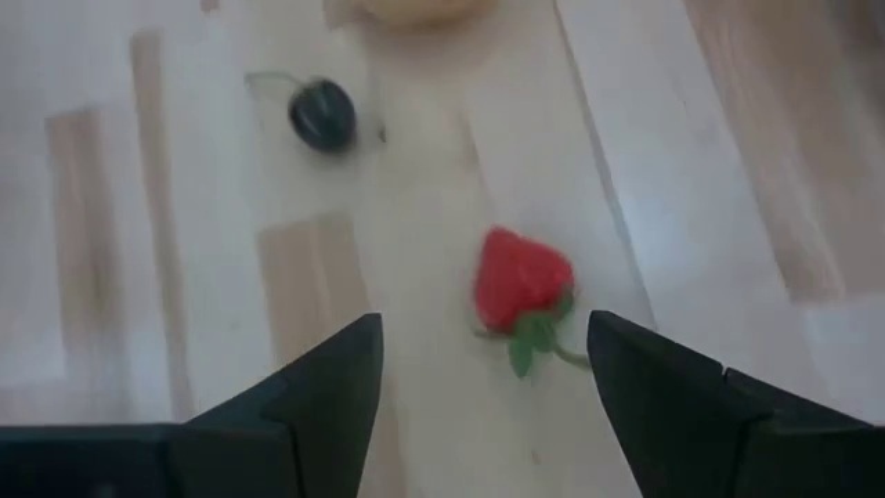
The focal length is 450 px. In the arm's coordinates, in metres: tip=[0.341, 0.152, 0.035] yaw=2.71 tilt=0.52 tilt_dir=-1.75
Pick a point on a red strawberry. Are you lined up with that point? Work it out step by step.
Red strawberry: at (523, 281)
Where the gripper would land: (491, 326)
Gap right in the image ≈ 0.009 m
Gap up in the image ≈ 0.013 m
Image right, in the arm's axes = (cos(yaw), sin(yaw)) = (cos(2.71), sin(2.71)) = (-0.908, 0.418)
Image up, in the arm's axes = (-sin(yaw), cos(yaw)) = (-0.418, -0.908)
Move = gap right × image right + gap up × image up = 0.009 × (-0.908, 0.418) + 0.013 × (-0.418, -0.908) = (-0.014, -0.008) m
Target = tip + move = (0.341, 0.152) + (-0.014, -0.008) = (0.327, 0.144) m
Distance to move = √((-0.014)² + (-0.008)²) = 0.016 m
Lined up (within 0.02 m)? 0.016 < 0.02, so yes
